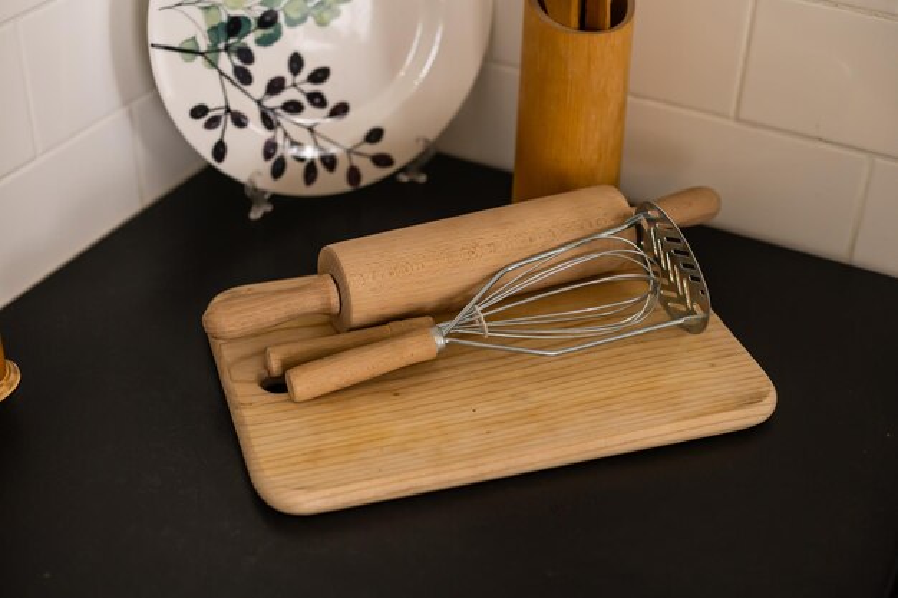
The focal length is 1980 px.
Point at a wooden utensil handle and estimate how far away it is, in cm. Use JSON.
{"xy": [334, 343], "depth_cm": 140.6}
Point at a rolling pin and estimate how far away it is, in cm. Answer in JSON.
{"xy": [435, 263], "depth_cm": 142.4}
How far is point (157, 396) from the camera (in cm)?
142.4
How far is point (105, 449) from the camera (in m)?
1.377
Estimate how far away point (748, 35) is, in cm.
153.7
